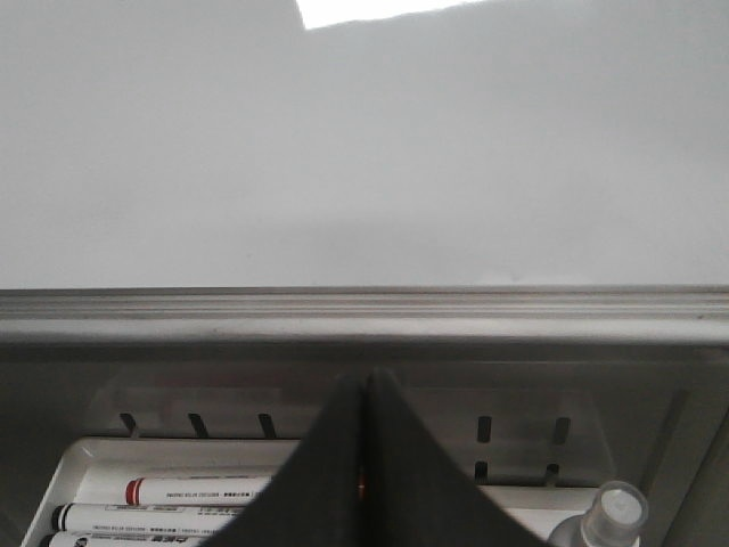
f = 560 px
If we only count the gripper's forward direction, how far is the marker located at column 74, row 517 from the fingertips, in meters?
0.138 meters.
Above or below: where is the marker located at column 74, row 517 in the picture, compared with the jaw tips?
Below.
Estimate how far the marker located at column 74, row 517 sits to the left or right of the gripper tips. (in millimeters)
Left: 156 millimeters.
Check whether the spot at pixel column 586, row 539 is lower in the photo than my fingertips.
Yes.
